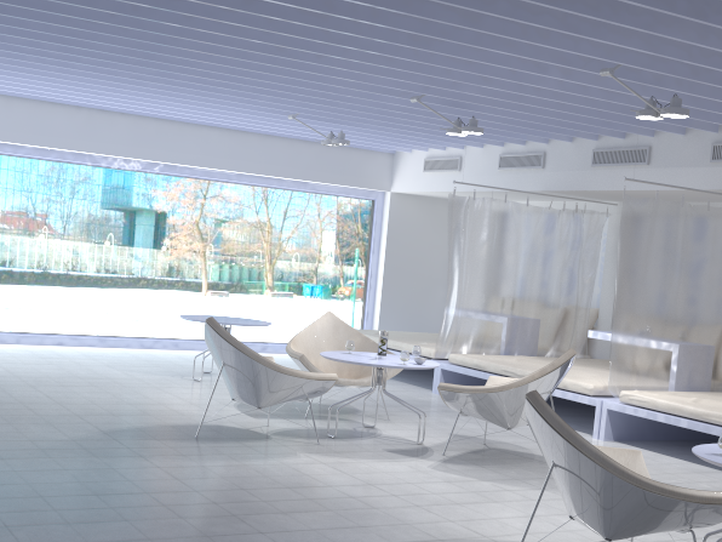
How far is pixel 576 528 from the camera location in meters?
5.17

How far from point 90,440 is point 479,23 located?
3.23m

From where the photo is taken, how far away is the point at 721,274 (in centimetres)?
860

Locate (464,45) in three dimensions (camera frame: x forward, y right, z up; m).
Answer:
(6.48, 0.62, 1.35)

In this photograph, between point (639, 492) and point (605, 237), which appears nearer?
point (639, 492)

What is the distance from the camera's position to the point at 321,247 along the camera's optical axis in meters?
14.5

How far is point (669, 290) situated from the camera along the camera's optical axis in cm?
832

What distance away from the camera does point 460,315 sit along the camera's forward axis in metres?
10.1

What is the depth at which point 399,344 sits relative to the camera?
10.6 metres

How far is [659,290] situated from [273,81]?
3364mm

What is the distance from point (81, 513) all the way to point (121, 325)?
8.68 metres

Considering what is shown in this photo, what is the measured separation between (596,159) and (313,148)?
3719 millimetres

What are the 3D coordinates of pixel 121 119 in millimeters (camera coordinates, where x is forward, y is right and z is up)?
(11204, -2468, 1559)

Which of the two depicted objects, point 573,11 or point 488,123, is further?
point 488,123

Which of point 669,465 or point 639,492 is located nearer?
point 639,492

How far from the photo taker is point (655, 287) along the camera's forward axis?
8261 mm

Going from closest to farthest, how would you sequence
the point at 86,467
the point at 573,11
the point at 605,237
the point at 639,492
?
the point at 639,492
the point at 573,11
the point at 86,467
the point at 605,237

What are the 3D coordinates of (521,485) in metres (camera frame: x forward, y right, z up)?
(6.08, 0.92, -1.23)

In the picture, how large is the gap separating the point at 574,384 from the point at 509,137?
2.87 metres

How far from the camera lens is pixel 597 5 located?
17.0 feet

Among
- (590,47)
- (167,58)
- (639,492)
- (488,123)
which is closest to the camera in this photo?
(639,492)

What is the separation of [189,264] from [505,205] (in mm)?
4850

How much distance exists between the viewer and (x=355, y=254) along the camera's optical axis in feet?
48.3
